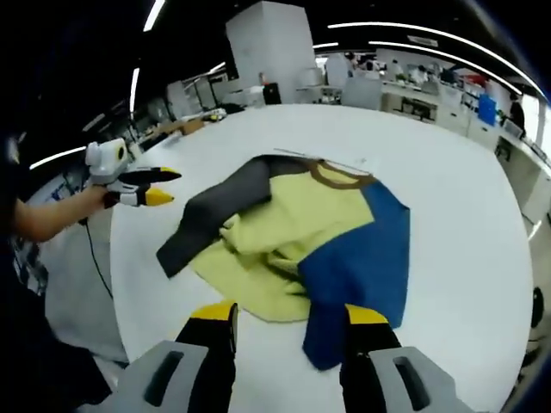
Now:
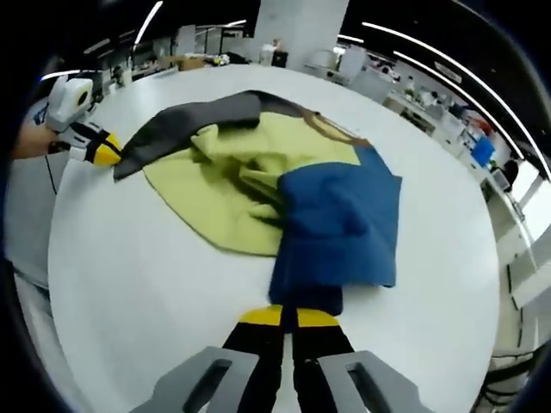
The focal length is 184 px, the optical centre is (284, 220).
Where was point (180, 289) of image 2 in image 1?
[245, 353]
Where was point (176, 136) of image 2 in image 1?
[207, 230]
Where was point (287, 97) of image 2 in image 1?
[290, 146]
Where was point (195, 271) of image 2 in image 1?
[253, 340]
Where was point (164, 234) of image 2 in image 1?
hidden
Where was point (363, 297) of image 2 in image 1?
hidden
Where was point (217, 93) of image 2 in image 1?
[226, 161]
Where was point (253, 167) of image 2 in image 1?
[277, 254]
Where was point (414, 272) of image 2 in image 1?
[428, 299]
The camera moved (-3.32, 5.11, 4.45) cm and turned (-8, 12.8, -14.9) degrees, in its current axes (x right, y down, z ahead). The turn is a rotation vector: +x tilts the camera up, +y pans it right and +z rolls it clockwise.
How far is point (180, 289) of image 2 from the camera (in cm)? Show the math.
In image 1: (245, 353)
Lens distortion: too large to triangulate
Depth ~ 11.3 cm
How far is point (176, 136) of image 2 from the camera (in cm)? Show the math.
In image 1: (207, 230)
Lens distortion: too large to triangulate
Depth ~ 19.9 cm
